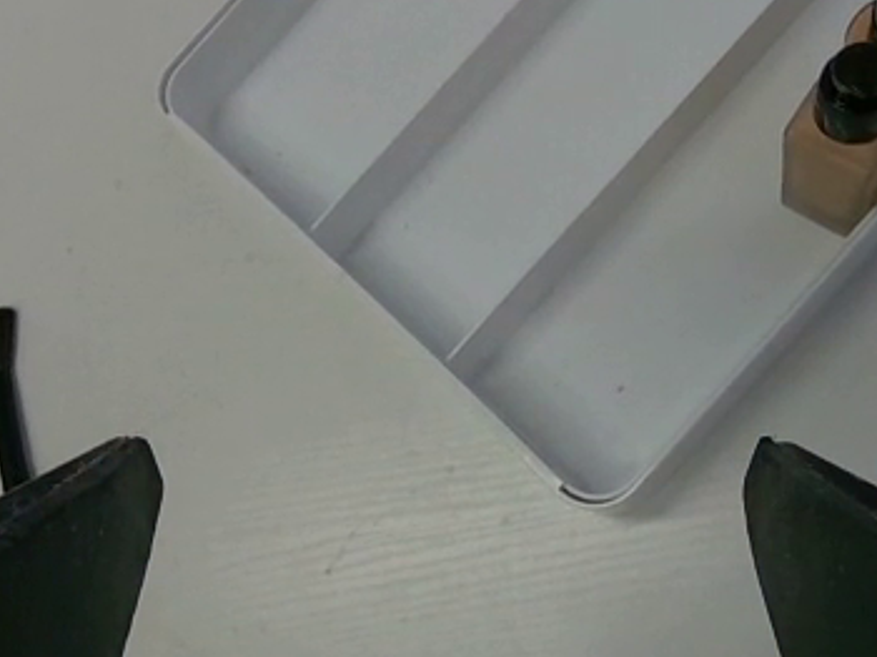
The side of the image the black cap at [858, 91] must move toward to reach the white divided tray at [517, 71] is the left.
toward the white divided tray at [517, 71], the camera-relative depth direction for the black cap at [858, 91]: farther
